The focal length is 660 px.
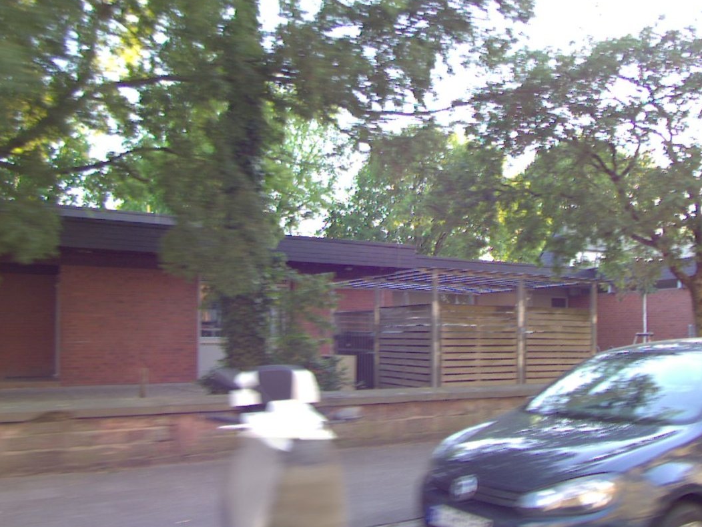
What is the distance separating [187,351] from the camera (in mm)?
17320

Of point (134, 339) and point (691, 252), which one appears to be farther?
point (134, 339)

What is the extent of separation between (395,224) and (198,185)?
3381 centimetres

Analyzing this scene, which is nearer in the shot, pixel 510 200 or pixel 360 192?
pixel 510 200

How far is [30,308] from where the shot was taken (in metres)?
18.3

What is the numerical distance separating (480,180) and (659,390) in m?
8.65

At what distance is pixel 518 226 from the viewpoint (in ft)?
47.0

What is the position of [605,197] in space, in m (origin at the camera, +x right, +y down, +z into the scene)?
(3.92, -0.97, 10.24)

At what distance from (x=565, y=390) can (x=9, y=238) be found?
6.52 metres

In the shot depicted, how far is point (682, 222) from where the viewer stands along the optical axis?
11.1m

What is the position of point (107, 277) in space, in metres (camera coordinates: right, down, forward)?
(-6.08, 0.36, 16.50)

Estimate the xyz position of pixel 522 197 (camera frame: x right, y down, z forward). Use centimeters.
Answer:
(368, -134, 1421)

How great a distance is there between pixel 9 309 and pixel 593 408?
17.6m

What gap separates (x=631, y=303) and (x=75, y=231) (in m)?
19.7

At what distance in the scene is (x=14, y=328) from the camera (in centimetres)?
1803

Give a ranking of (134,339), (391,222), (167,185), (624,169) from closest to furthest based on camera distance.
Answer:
(167,185) < (624,169) < (134,339) < (391,222)

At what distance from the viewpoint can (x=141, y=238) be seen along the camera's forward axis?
16138 millimetres

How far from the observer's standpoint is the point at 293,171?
1316 cm

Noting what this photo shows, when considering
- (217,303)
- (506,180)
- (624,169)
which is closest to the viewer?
(624,169)

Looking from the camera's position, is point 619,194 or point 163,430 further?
point 619,194

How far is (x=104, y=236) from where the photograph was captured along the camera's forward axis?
1572cm

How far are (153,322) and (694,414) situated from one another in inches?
590

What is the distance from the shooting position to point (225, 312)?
11.1 meters
